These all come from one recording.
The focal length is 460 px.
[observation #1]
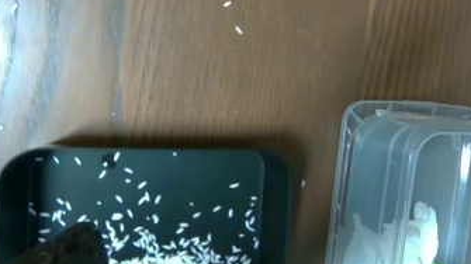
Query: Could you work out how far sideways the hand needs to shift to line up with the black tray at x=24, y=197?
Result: Roughly 18.9 cm to the left.
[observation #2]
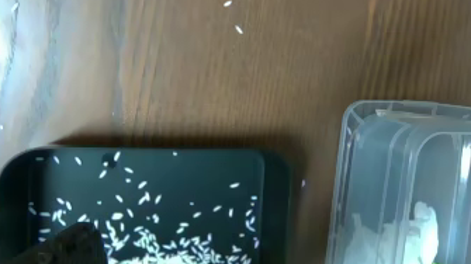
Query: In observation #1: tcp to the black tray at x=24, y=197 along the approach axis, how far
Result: The black tray at x=24, y=197 is 17.4 cm ahead.
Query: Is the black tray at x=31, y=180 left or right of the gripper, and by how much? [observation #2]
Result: Maybe 18.5 cm to the left.
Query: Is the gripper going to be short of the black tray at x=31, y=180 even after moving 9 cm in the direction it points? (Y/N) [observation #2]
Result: Y
